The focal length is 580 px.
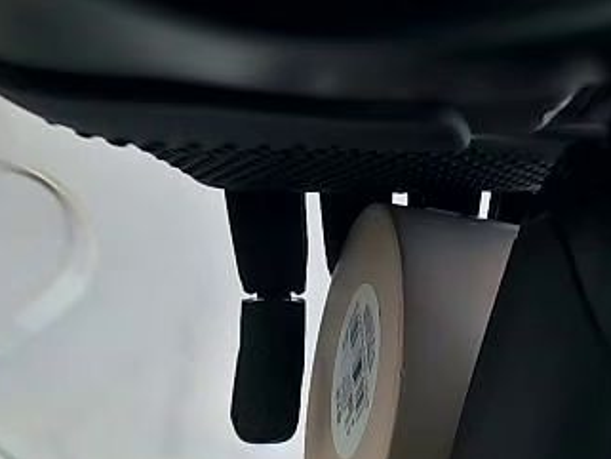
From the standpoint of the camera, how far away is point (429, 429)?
82mm

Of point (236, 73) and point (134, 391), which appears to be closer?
point (236, 73)

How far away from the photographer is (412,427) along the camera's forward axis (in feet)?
0.27

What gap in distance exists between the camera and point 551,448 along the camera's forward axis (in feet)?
0.18

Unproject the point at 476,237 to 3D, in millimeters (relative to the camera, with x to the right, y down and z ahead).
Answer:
(29, 1, 96)

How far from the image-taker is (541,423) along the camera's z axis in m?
0.06

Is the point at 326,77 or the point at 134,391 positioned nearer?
the point at 326,77

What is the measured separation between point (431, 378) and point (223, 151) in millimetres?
45

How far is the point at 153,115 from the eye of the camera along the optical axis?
0.07 m

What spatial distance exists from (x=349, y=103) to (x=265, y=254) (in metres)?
0.10

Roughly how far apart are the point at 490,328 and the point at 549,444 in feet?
0.06

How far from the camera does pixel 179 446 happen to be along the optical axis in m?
0.88

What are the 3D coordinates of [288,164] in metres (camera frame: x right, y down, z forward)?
(-0.002, -0.010, 0.095)

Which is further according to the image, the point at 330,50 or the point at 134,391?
the point at 134,391

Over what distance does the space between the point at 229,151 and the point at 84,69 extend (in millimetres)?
28

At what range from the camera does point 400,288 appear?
0.09 metres

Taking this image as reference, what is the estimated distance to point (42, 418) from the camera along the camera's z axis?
2.815ft

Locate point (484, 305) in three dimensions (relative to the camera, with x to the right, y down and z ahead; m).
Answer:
(0.028, 0.012, 0.087)

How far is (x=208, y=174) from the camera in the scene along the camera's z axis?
10.1cm

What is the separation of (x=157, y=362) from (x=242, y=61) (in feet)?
2.98

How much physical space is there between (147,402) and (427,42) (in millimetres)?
914
